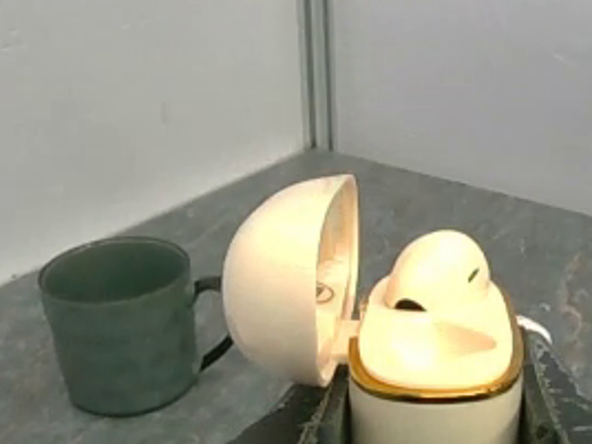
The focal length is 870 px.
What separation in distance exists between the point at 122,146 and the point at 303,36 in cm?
26.7

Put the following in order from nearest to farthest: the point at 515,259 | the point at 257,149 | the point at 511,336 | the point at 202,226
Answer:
the point at 511,336
the point at 515,259
the point at 202,226
the point at 257,149

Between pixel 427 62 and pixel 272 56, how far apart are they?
172mm

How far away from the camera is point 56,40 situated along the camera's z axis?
0.778m

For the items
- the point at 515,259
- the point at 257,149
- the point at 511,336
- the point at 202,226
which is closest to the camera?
the point at 511,336

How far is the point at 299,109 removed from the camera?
1035 millimetres

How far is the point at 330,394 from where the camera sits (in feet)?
0.378

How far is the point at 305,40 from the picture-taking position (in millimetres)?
1006

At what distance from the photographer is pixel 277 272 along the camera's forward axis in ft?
0.343

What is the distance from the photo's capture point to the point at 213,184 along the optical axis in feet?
3.125

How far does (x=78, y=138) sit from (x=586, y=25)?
1.567 ft

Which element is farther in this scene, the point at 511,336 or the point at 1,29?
the point at 1,29

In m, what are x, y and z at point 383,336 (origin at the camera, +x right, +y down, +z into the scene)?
(0.012, 0.015, 0.115)

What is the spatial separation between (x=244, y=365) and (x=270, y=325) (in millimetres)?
519

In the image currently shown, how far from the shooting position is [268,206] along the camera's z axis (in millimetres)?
115

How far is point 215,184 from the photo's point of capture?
3.136 feet

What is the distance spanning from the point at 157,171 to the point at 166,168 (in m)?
0.010

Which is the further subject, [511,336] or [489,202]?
[489,202]

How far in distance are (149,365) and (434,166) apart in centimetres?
50.0

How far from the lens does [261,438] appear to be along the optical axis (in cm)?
10.1

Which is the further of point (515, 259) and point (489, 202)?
point (489, 202)

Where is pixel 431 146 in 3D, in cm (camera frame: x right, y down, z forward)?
(15.2, -8.4, 95.9)

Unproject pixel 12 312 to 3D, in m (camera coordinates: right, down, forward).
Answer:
(-0.213, 0.070, 0.708)
